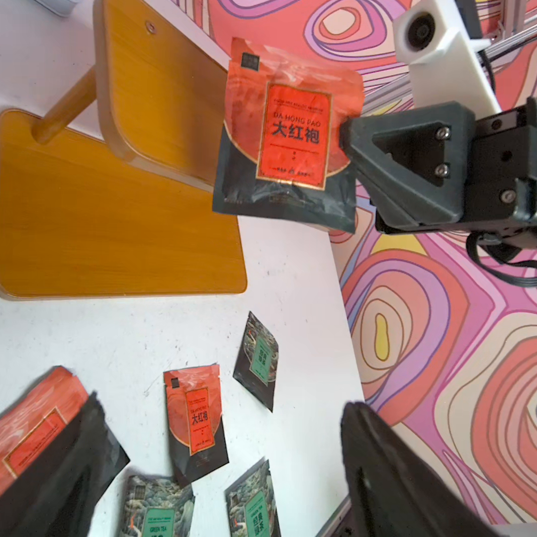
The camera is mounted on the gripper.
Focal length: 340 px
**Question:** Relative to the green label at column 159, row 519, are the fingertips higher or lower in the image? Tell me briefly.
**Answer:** In the image, the fingertips appear higher than the green label at column 159, row 519.

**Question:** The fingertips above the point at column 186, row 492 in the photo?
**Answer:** Yes.

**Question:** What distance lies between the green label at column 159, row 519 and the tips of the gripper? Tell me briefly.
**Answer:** Close to 23.8 centimetres.

